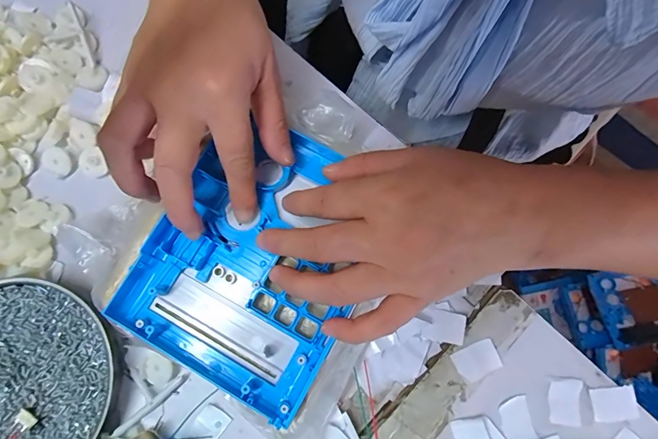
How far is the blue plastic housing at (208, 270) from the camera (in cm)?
24.9
